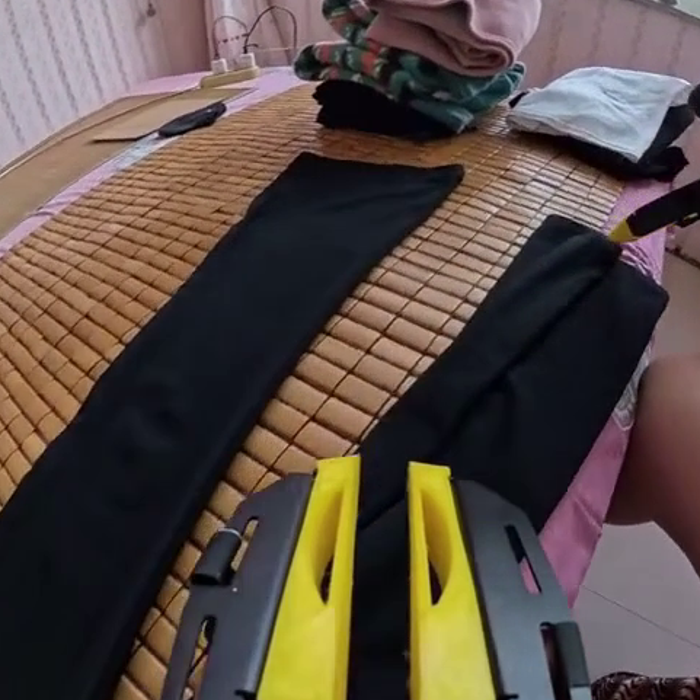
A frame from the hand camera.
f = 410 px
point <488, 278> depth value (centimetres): 41.6
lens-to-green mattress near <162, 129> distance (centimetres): Not found
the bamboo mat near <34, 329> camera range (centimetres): 45.7
